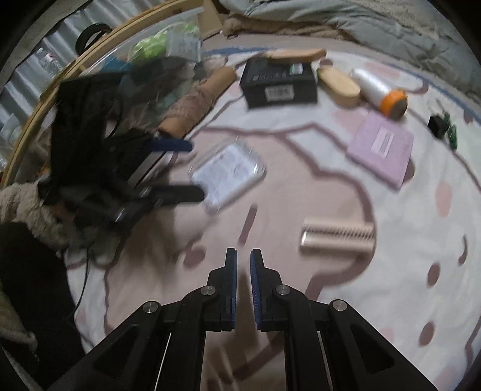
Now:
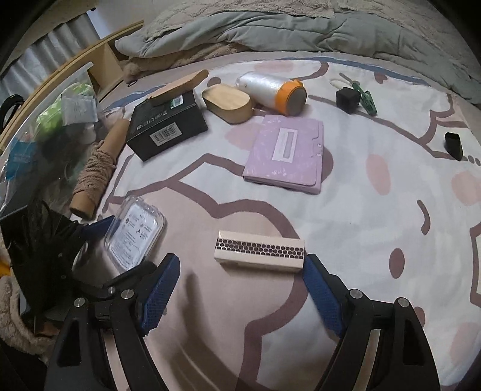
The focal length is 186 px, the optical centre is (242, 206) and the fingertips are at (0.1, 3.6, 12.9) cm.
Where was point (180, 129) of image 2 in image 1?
[294, 93]
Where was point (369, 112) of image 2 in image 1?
[451, 145]
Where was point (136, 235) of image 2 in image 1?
[229, 173]
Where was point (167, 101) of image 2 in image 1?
[284, 65]
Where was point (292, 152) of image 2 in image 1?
[387, 151]
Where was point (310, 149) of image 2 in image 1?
[400, 154]
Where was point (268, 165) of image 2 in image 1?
[366, 153]
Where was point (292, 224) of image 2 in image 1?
[373, 206]
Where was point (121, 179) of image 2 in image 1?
[218, 118]
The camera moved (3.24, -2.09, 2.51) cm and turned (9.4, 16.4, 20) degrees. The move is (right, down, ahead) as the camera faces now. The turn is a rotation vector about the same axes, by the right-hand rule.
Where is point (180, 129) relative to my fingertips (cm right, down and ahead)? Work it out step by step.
Match in image 1: (294, 93)
Lens distortion: too large to triangulate
Estimated depth ~ 20.2 cm
Right of the camera ~ -7.4 cm
Down from the camera ~ -9.3 cm
Offset = (right, down, depth) - fingertips = (-7.4, -9.3, 20.2) - (0.1, 3.6, 12.9) = (-7.5, -12.9, 7.3) cm
Between the fingers? no
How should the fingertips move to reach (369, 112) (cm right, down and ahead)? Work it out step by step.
Match in image 1: (451, 145)
Lens distortion: too large to triangulate
Estimated depth ~ 17.0 cm
Right of the camera ~ 16.1 cm
Down from the camera ~ -11.8 cm
Offset = (right, down, depth) - fingertips = (16.1, -11.8, 17.0) - (0.1, 3.6, 12.9) = (16.0, -15.4, 4.1) cm
Between the fingers? no
